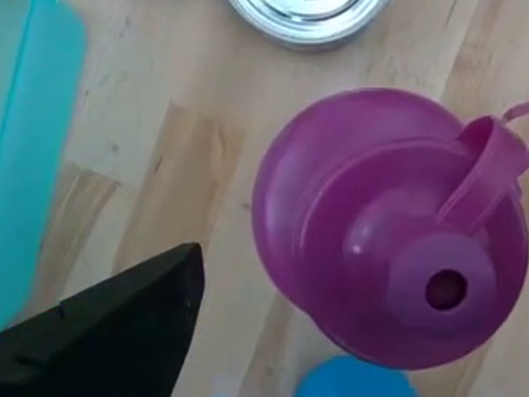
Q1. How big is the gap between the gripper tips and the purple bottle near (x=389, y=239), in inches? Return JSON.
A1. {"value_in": 1.1}

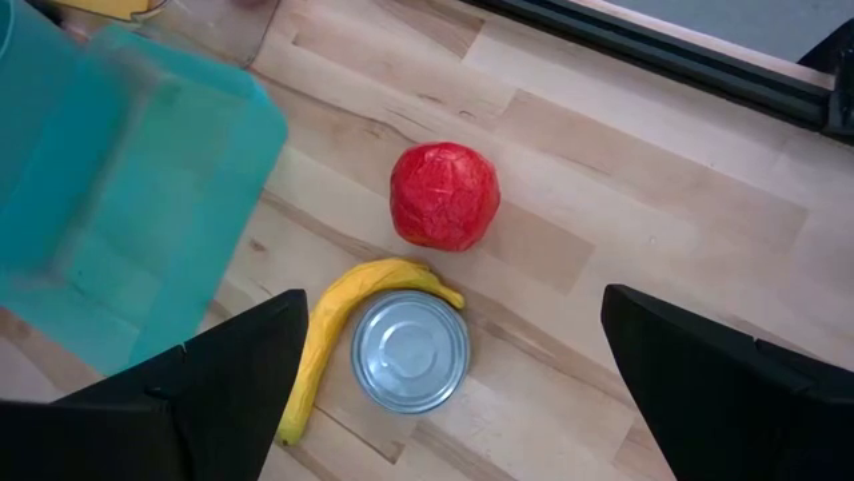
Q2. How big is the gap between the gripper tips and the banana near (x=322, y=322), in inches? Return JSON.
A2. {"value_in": 9.2}

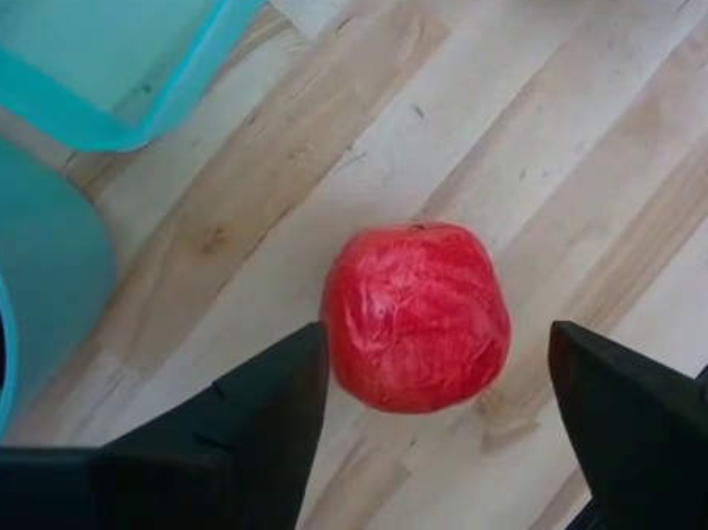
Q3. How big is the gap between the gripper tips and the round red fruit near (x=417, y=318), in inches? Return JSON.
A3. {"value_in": 2.7}

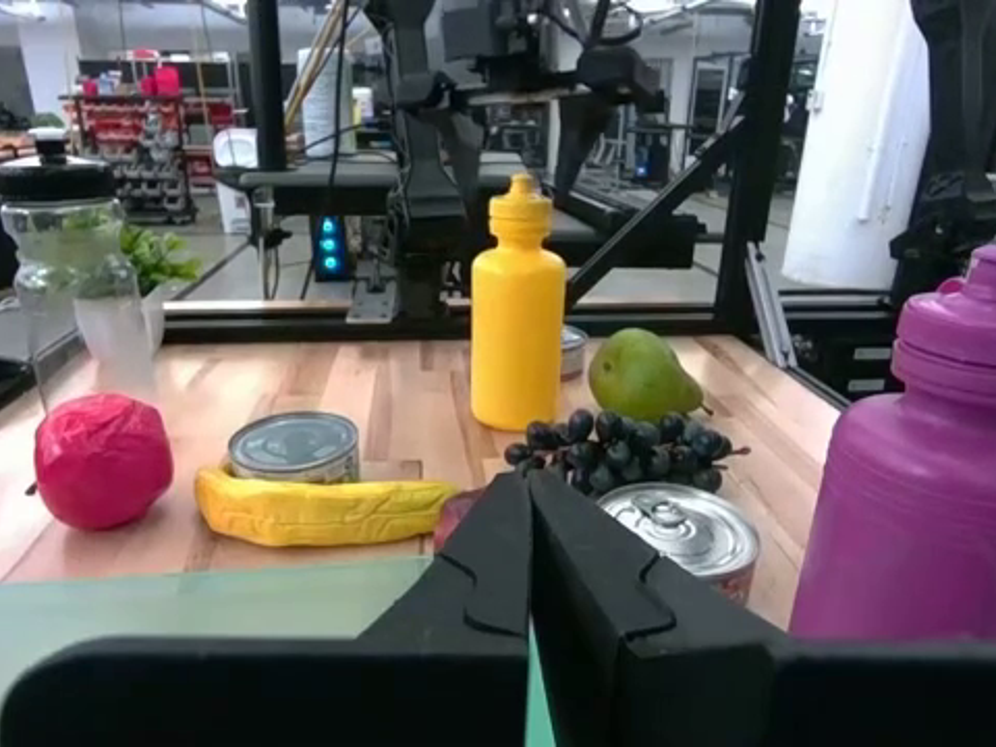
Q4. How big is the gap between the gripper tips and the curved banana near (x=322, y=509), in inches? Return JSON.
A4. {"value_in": 11.6}

